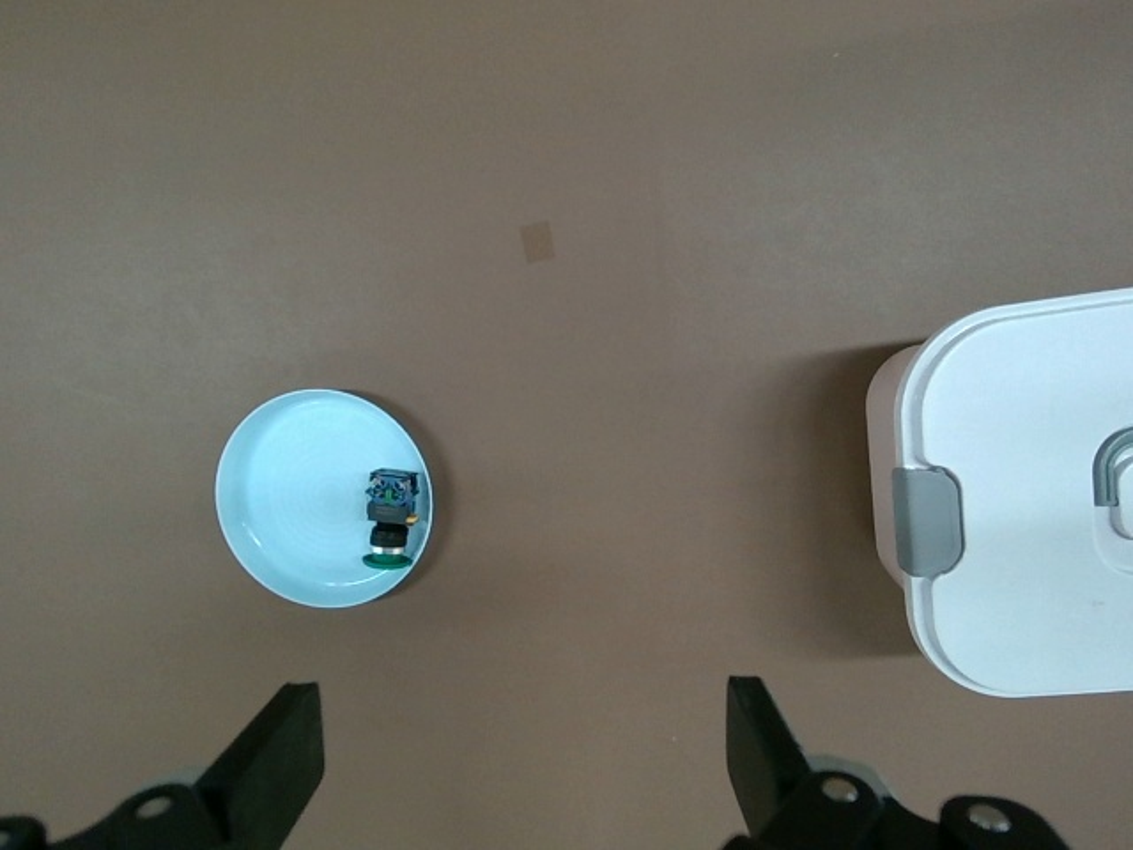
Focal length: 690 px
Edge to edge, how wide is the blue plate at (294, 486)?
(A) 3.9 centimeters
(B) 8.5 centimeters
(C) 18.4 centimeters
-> C
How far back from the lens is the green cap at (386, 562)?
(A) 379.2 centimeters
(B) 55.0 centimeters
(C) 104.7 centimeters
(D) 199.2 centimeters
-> B
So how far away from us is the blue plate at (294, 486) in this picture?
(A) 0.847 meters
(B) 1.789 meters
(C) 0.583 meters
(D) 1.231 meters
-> C
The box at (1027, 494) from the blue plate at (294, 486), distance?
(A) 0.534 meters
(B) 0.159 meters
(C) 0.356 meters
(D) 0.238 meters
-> A
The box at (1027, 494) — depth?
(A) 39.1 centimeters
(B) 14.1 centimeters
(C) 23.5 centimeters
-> A
